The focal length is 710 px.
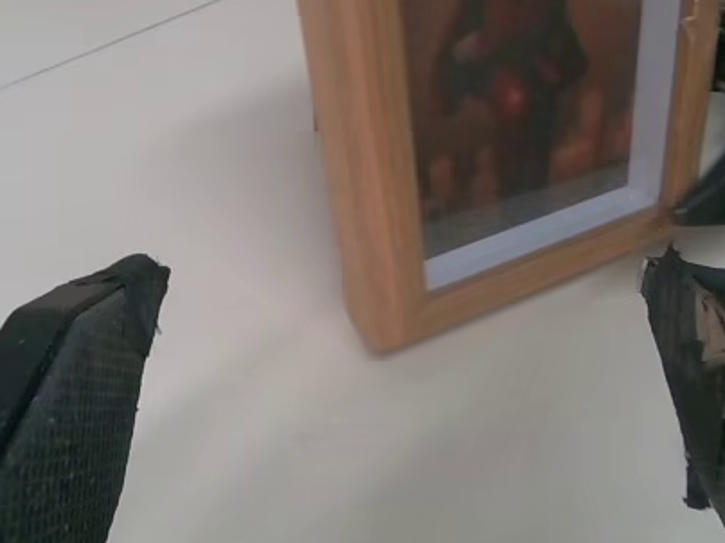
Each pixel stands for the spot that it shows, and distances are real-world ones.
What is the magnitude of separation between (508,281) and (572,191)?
0.03 metres

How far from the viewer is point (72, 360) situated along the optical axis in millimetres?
73

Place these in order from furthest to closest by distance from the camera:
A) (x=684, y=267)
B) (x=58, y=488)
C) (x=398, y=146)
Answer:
(x=398, y=146)
(x=684, y=267)
(x=58, y=488)

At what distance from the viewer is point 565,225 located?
0.657ft

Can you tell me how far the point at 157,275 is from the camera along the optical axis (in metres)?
0.10

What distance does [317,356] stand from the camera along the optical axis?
18.9cm

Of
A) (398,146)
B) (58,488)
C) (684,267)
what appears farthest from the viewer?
(398,146)

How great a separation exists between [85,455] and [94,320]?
0.048 ft

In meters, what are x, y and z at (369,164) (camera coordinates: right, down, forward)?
(0.002, -0.024, 0.160)

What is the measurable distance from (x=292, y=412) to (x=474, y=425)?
0.04 meters

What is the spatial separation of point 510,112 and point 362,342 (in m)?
0.07

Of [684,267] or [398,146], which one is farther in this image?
[398,146]

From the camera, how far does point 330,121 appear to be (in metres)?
0.16

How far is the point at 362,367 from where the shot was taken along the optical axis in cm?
18.8

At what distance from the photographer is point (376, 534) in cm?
16.2

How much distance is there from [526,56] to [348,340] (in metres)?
0.09

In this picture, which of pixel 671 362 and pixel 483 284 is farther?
pixel 483 284

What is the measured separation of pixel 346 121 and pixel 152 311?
0.243 ft

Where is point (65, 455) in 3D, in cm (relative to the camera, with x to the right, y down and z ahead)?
(-2.9, 1.8, 7.0)

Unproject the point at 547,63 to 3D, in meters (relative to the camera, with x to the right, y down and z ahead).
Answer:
(0.046, -0.052, 0.175)

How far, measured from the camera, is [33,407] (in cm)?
6.5

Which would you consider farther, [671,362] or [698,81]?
[698,81]

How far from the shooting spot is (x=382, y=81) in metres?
0.15
